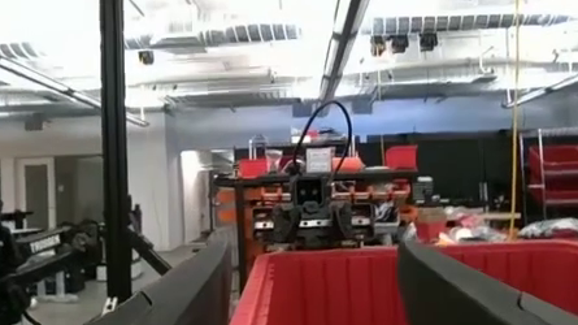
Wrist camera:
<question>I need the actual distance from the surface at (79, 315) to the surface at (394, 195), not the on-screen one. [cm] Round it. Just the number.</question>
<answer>320</answer>
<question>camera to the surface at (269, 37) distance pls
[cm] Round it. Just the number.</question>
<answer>419</answer>
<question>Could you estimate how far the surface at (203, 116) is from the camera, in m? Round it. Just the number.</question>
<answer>5.54</answer>
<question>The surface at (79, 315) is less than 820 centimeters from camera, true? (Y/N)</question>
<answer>Y</answer>
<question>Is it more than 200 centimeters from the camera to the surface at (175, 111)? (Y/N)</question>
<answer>Y</answer>
